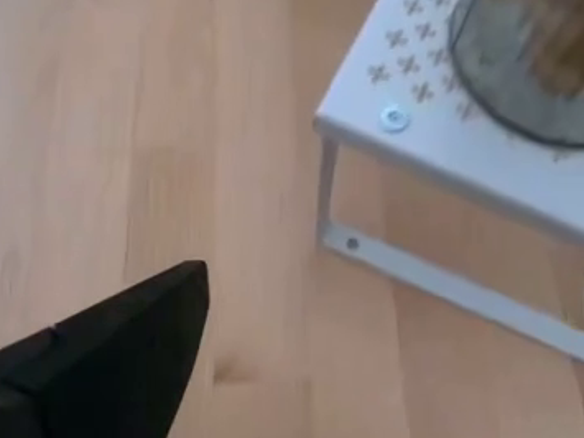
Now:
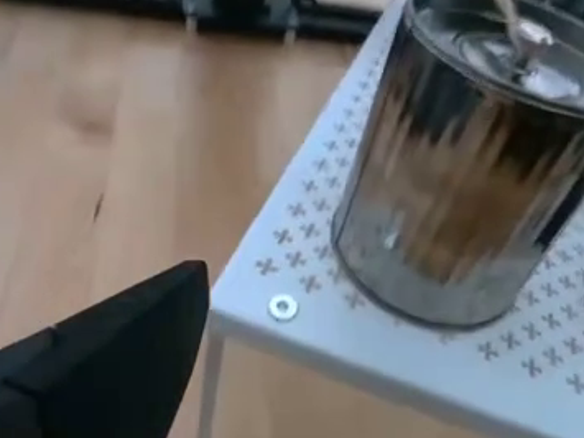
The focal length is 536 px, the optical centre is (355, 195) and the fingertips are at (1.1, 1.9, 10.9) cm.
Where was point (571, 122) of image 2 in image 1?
out of view
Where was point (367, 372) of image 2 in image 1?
[470, 186]
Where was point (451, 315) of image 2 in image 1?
[571, 132]
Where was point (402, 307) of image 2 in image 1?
[517, 121]
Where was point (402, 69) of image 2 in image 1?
out of view
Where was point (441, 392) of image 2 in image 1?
[547, 210]
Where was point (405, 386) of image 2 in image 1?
[510, 201]
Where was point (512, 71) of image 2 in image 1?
out of view
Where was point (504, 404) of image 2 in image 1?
out of view
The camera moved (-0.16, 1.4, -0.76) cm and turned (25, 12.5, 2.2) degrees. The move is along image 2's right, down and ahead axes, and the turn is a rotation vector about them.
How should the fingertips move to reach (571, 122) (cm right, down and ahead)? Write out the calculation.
Same point in image 1: out of view, so can't triangulate
Depth ≈ 13.4 cm
Right of the camera = (x − centre x) × depth ÷ focal length = (571 − 355) × 13.4 ÷ 536 = 5.4 cm
Down from the camera = (y − centre y) × depth ÷ focal length = (122 − 195) × 13.4 ÷ 536 = -1.8 cm
From the fingertips = (right, down, depth) − fingertips = (5.4, -1.8, 13.4) − (1.1, 1.9, 10.9) = (4.3, -3.7, 2.5) cm
Between the fingers? no
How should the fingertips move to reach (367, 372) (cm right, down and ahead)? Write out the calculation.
Same point in image 1: (470, 186)
Lens distortion: small
Without the rotation = (470, 186) rotated by (-25, -12.5, -2.2) degrees = (359, 430)
Shift in y = 430 − 372 = 58 px
Pixels from centre = 430 − 195 = 235 px
Depth = (focal length × move down − pixels from centre × move ahead) ÷ shift = (536 × 1.4 − 235 × (-0.76)) ÷ 58 = (750.4 − (-178.6)) ÷ 58 = 929 ÷ 58 = 16.0 cm
Right of the camera = (x − centre x) × depth ÷ focal length = (367 − 355) × 16.0 ÷ 536 = 0.4 cm
Down from the camera = (y − centre y) × depth ÷ focal length = (372 − 195) × 16.0 ÷ 536 = 5.3 cm
From the fingertips = (right, down, depth) − fingertips = (0.4, 5.3, 16.0) − (1.1, 1.9, 10.9) = (-0.7, 3.4, 5.1) cm
Between the fingers? no
